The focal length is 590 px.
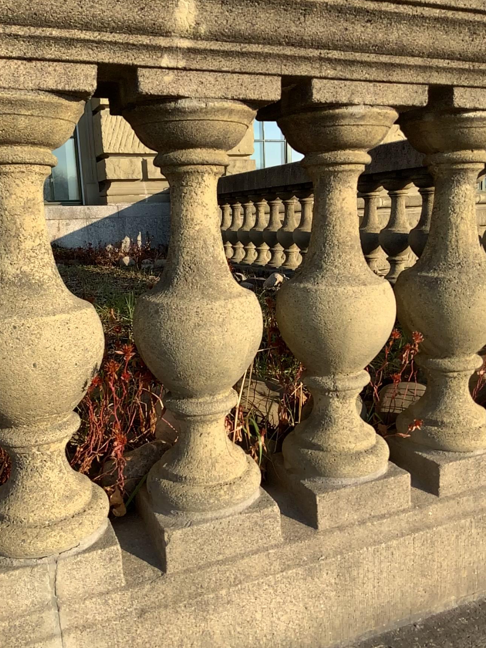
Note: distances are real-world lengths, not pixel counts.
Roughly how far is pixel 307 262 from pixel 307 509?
42 centimetres

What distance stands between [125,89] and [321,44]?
0.27 metres

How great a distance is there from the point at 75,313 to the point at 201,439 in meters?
0.29

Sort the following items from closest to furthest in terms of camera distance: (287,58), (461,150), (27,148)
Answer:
(27,148) < (287,58) < (461,150)

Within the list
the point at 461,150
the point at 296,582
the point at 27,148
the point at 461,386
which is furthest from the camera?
the point at 461,386

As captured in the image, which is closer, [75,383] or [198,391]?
[75,383]

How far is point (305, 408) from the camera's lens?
109 centimetres

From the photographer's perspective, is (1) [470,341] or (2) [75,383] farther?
(1) [470,341]

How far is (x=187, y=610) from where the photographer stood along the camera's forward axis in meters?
0.88

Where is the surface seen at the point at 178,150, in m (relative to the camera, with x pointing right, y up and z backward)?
(-0.09, 0.24, -0.83)

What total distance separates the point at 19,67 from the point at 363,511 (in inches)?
33.1

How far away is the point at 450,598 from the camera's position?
1098 millimetres

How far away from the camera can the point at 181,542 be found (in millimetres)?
890

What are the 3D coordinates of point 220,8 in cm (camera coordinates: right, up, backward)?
(-3, 39, -72)

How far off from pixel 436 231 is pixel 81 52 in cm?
69

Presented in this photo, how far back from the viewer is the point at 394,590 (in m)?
1.04

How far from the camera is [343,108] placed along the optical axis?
2.91ft

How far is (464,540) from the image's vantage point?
3.57 feet

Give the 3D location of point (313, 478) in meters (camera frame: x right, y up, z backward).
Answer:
(0.12, -0.26, -1.01)

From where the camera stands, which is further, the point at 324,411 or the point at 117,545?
the point at 324,411

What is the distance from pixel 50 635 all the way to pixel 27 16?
2.56ft

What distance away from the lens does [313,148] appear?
935 mm

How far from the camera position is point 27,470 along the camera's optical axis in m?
0.84
